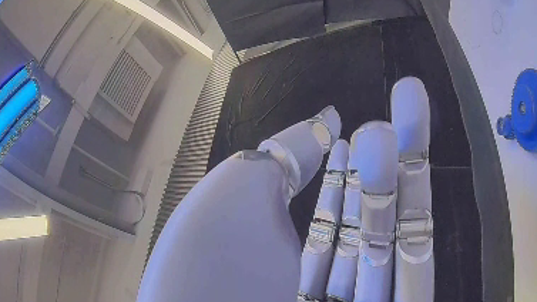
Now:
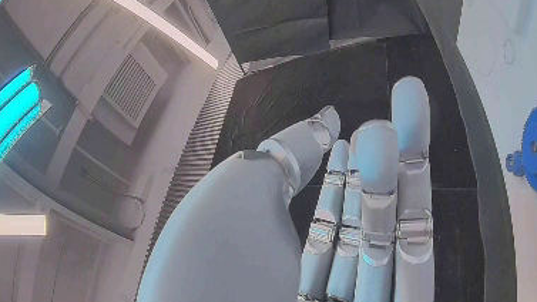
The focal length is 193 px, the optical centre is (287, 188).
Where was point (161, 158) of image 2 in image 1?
[159, 151]
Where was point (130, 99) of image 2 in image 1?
[126, 94]
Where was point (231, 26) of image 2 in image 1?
[225, 14]
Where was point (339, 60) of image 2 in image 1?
[335, 44]
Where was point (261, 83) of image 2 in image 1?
[257, 70]
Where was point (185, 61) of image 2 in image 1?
[180, 53]
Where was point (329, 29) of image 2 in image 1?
[324, 12]
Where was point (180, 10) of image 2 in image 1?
[173, 2]
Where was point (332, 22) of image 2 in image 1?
[327, 5]
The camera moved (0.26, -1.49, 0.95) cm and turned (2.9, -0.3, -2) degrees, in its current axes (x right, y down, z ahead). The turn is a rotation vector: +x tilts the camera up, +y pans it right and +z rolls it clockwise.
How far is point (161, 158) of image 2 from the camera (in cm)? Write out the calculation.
Match in image 1: (159, 151)
Lens distortion: too large to triangulate
Depth ≈ 163.1 cm
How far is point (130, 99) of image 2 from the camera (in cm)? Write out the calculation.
Match in image 1: (126, 94)
Lens distortion: too large to triangulate
Depth ≈ 139.9 cm
